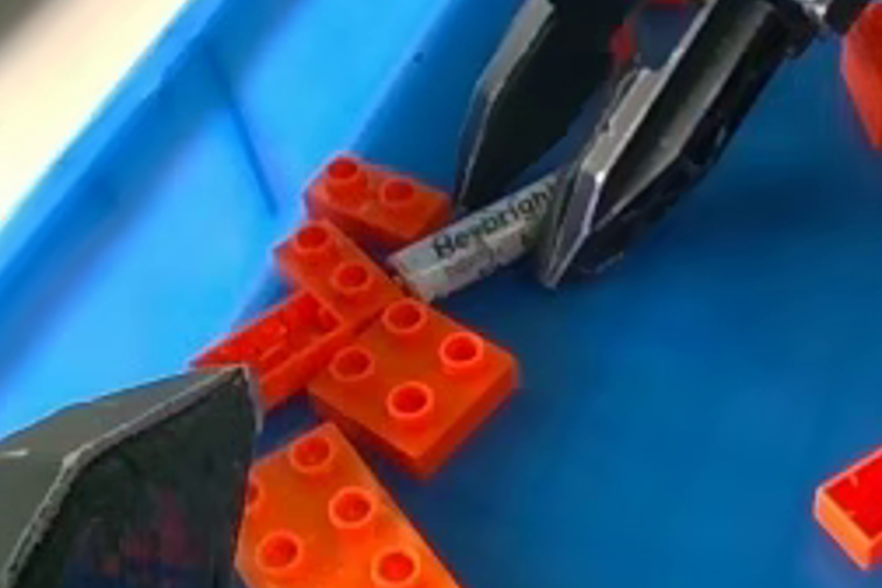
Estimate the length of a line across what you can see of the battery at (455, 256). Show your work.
Real span ≈ 3.5 cm
Opposite edges: (403, 282), (550, 209)
Apparent span = √((550 − 403)² + (282 − 209)²) = 164 px
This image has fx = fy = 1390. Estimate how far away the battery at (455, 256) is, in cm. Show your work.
Depth = focal length × real span ÷ apparent span = 1390 × 3.5 ÷ 164 = 29.7 cm
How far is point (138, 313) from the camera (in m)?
0.258
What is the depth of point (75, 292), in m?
0.240
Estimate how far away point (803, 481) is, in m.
0.259
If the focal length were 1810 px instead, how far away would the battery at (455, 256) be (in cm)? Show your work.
Depth = focal length × real span ÷ apparent span = 1810 × 3.5 ÷ 164 = 38.6 cm
